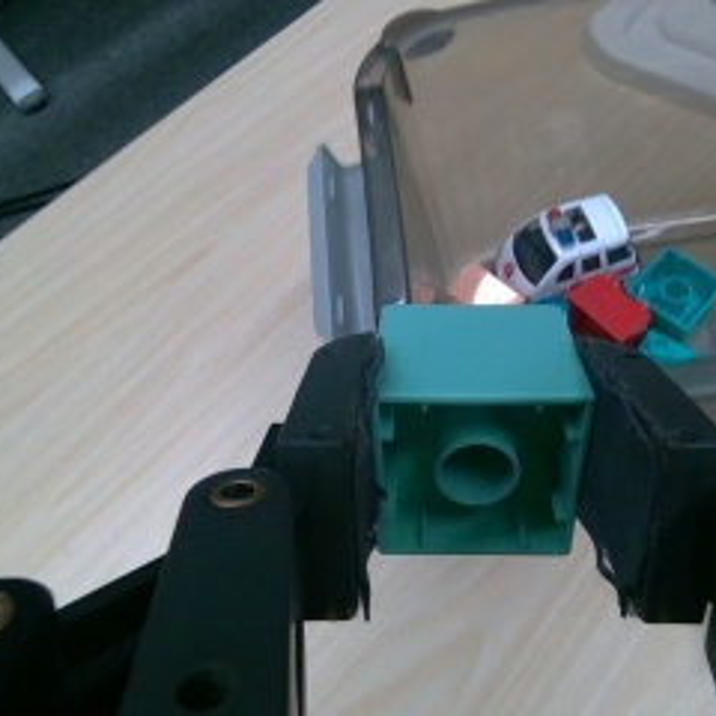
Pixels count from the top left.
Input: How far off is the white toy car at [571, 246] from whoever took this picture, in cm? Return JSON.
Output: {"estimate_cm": 28.5}
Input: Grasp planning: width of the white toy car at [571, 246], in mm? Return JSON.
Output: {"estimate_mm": 35}
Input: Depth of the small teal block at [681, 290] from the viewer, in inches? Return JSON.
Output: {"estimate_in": 11.5}
